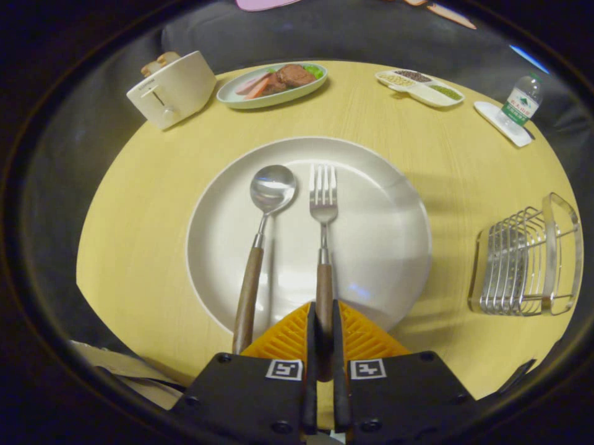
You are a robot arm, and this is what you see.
> Is a spoon visible? Return a boolean.
true
> Find the distance between the point at <207, 102> and the camera. Use cm.
33.5 centimeters
> How far is it from the point at <278, 161> over to the point at <297, 330> (cm)?
17.7 centimeters
> Where along the depth axis is the fork, counting from the camera (cm)? If it isn't there, say missing.
17.0 centimeters
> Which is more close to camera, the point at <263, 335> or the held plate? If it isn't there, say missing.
missing
